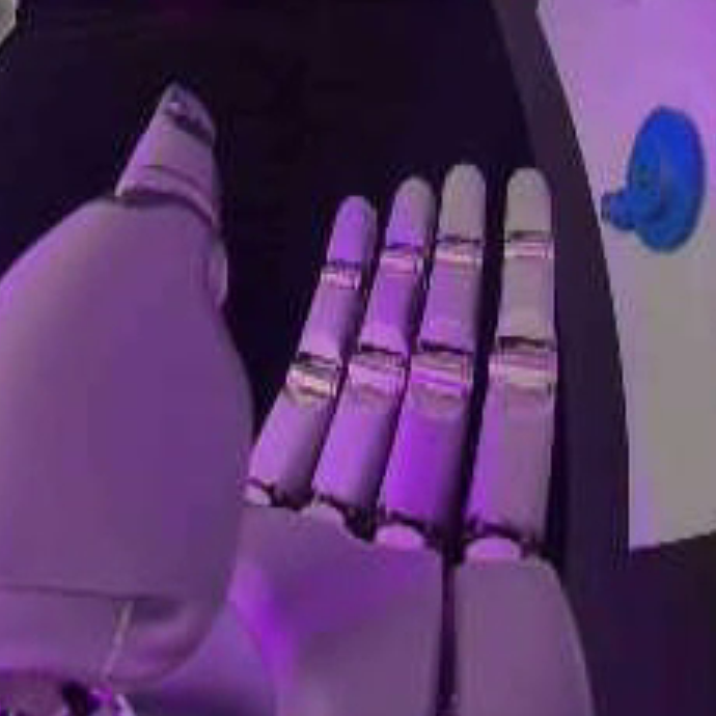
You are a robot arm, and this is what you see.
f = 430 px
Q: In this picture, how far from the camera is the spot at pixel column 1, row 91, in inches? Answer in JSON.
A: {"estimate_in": 39.9}
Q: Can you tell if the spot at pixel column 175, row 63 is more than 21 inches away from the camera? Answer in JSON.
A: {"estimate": true}
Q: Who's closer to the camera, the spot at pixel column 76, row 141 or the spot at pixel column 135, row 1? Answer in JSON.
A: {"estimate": "spot at pixel column 76, row 141"}
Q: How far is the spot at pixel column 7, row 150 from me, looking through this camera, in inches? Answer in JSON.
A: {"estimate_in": 35.7}
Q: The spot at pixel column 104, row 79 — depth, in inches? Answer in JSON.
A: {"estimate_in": 37.0}
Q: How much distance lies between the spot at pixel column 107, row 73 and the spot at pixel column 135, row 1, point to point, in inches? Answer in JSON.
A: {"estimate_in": 11.6}
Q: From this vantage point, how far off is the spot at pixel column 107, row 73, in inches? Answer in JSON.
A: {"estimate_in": 37.2}
